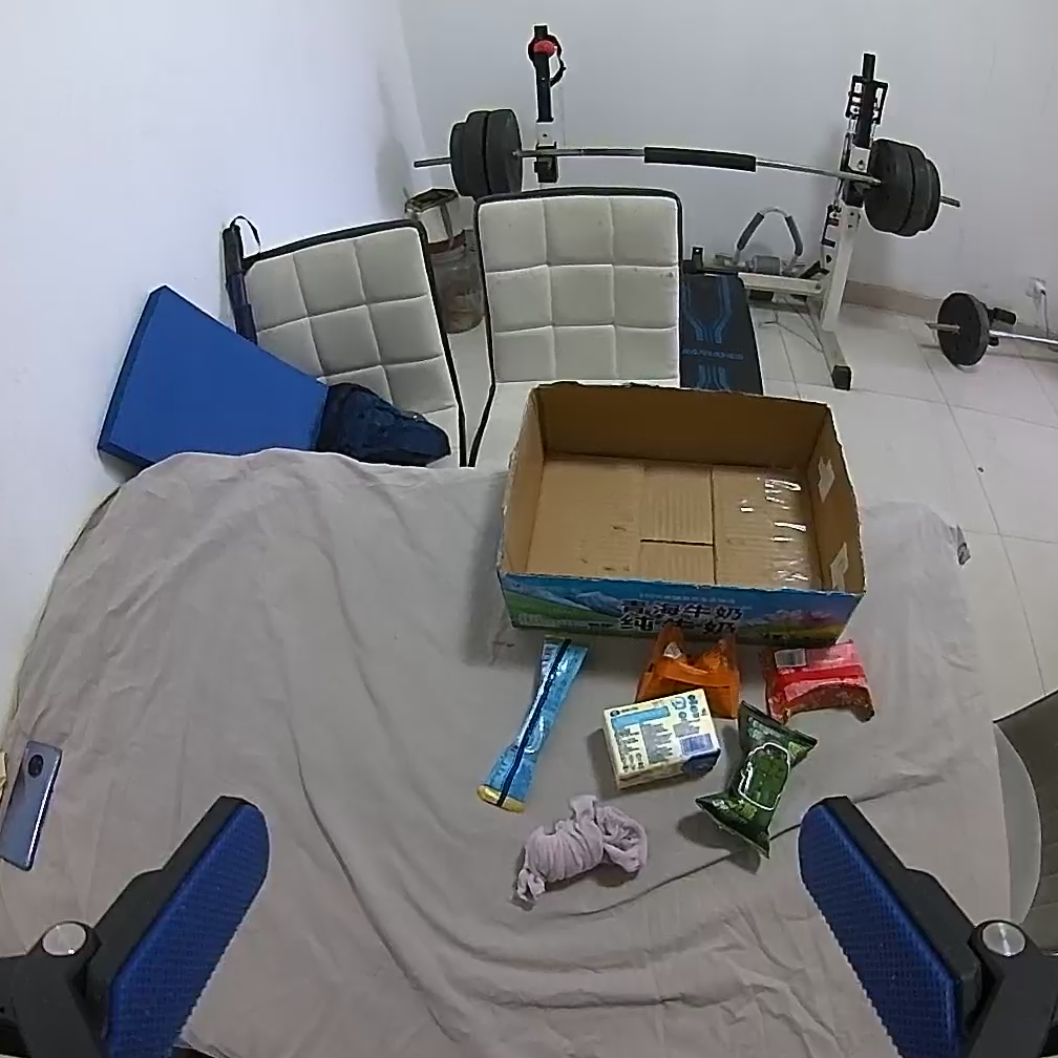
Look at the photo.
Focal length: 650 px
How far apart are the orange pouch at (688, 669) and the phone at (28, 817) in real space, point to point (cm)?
Roughly 74.1 cm.
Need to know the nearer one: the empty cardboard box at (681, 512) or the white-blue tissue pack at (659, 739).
The white-blue tissue pack.
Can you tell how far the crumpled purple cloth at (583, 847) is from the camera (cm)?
Roughly 48.9 cm.
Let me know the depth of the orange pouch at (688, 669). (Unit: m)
Roughly 0.560 m.
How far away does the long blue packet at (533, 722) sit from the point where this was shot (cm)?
Roughly 57.2 cm.
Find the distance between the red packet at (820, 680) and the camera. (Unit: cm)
Roughly 55.5 cm.
